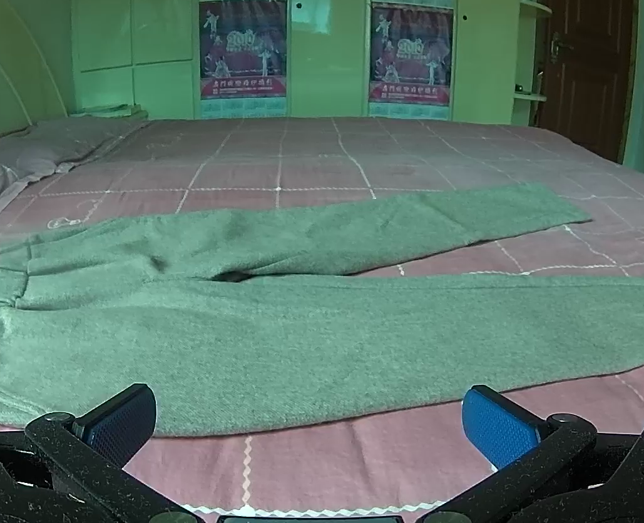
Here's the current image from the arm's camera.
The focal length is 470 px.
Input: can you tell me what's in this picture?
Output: a pair of pants is laid out on a pinkish bedspread, with a gripper in front and cabinets with posters and a brown door behind.
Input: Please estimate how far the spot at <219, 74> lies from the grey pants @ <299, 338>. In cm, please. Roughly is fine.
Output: 188 cm
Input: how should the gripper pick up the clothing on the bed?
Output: pinch a fabric edge and lift gently
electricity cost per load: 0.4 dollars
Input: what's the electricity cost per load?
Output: 0.4 dollars
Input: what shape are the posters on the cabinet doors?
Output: they're upright rectangles.
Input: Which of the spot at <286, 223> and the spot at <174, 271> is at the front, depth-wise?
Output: The spot at <174, 271>
